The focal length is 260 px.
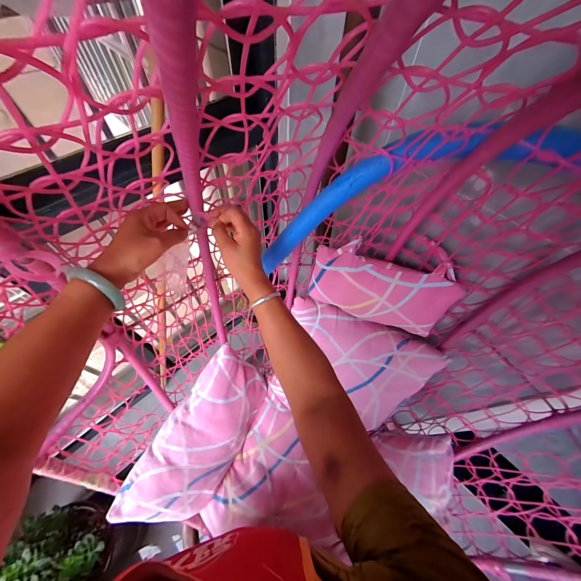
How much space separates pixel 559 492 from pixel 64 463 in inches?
38.25

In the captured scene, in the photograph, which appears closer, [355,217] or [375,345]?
[355,217]

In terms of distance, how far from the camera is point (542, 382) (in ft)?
1.68

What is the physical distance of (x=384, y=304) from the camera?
61.5cm

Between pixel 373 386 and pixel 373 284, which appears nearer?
pixel 373 284

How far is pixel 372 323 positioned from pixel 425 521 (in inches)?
21.01

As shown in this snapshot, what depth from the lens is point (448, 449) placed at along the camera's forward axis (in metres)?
0.63

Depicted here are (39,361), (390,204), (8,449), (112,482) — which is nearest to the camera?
(8,449)

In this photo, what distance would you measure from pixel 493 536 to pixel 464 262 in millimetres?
607

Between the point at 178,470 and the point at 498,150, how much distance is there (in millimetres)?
816

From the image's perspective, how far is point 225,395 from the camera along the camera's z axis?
2.280 ft

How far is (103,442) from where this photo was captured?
22.44 inches

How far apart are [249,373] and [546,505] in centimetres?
71.0

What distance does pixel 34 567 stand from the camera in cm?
66.5

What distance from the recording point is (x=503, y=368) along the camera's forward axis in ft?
1.89

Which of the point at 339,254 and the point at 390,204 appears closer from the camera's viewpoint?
the point at 390,204

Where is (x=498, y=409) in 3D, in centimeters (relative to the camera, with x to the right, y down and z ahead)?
(48.5, 27.8, 59.9)

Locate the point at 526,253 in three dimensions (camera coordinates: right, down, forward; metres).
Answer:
(0.391, -0.061, 0.425)

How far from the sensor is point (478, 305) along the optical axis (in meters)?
0.57

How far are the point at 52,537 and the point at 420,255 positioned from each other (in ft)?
4.22

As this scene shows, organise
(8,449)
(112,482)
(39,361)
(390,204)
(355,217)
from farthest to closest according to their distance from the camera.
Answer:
(112,482)
(355,217)
(390,204)
(39,361)
(8,449)

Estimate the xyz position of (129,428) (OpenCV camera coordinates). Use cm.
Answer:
(-38.5, 33.0, 61.5)

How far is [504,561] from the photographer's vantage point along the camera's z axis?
532mm
